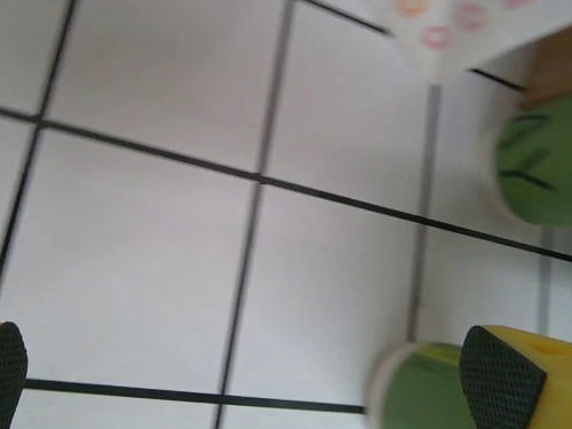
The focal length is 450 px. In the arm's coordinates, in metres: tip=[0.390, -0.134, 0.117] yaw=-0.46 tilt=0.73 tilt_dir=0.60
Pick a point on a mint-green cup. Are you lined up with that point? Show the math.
Mint-green cup: at (418, 413)
Spot straight below the gripper: (141, 298)
Error right in the image: about 0.112 m
Error up in the image: about -0.048 m
Image right, in the arm's axes = (cos(yaw), sin(yaw)) = (cos(-0.46), sin(-0.46)) = (0.896, -0.444)
Image up, in the arm's axes = (-sin(yaw), cos(yaw)) = (0.444, 0.896)
Move = error right * image right + error up * image up = 0.112 * (0.896, -0.444) + (-0.048) * (0.444, 0.896) = (0.079, -0.093) m
Target = tip + move = (0.390, -0.134) + (0.079, -0.093) = (0.469, -0.227) m
Length of the move = sqrt(0.079^2 + (-0.093)^2) = 0.122 m
Lined up (within 0.02 m)? 0.122 >= 0.02, so no
